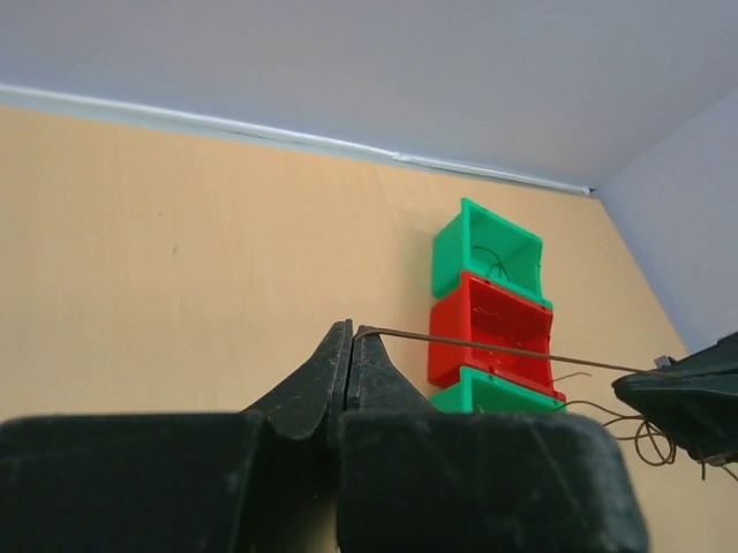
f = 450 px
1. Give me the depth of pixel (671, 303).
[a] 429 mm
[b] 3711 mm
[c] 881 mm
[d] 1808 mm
[c]
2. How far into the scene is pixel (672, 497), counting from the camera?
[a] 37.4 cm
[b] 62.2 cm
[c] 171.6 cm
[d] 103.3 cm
[b]
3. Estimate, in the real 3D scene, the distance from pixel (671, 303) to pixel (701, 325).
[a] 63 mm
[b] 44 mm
[a]
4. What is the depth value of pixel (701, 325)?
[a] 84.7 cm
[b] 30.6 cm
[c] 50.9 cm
[a]
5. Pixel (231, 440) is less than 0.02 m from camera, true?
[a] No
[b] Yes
[a]
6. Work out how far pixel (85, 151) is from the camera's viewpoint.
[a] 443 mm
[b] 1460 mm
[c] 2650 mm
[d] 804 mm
[a]
